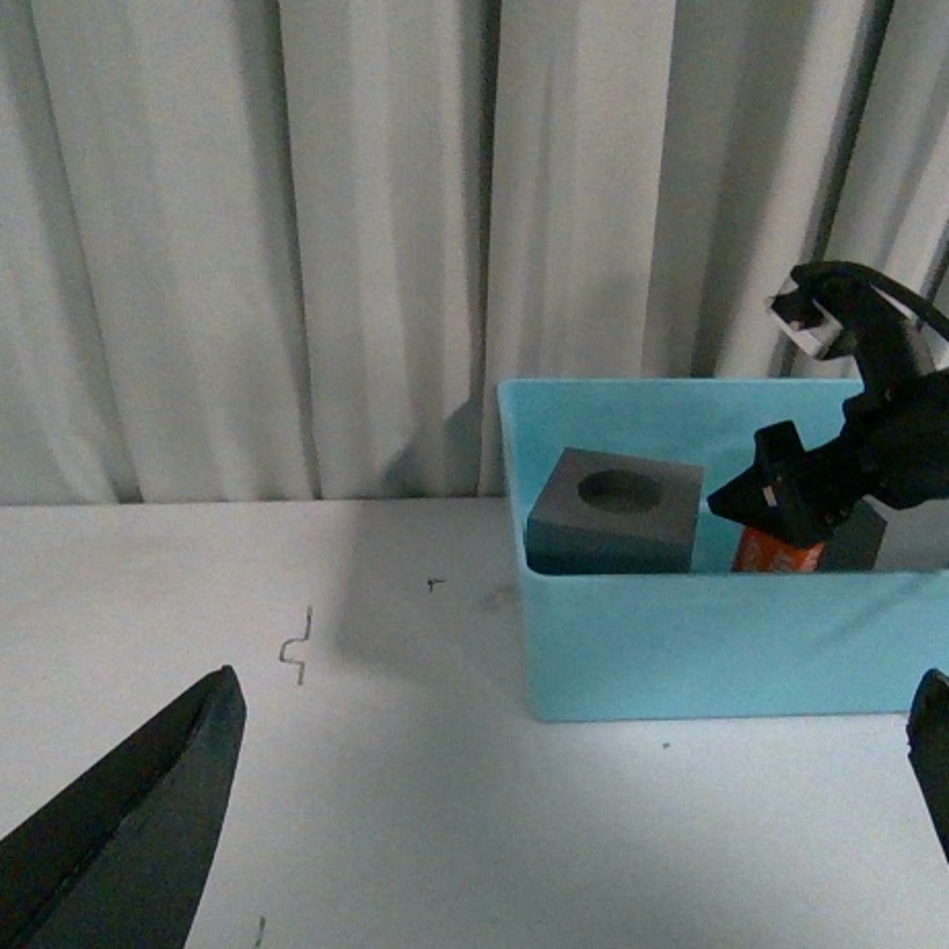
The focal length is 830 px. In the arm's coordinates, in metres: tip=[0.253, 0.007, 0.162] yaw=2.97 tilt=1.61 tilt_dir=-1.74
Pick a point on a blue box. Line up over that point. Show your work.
Blue box: pixel (703, 643)
Where the gripper would land: below the image
Error right in the image: about 0.104 m
Error up in the image: about 0.246 m
Image right, in the arm's axes = (cos(yaw), sin(yaw)) = (cos(2.97), sin(2.97)) = (-0.985, 0.171)
Image up, in the arm's axes = (-sin(yaw), cos(yaw)) = (-0.171, -0.985)
Move = error right * image right + error up * image up = 0.104 * (-0.985, 0.171) + 0.246 * (-0.171, -0.985) = (-0.145, -0.225) m
Target = tip + move = (0.253, 0.007) + (-0.145, -0.225) = (0.108, -0.218) m
Distance to move = sqrt((-0.145)^2 + (-0.225)^2) = 0.268 m
Lined up already (within 0.02 m)? 0.268 >= 0.02, so no
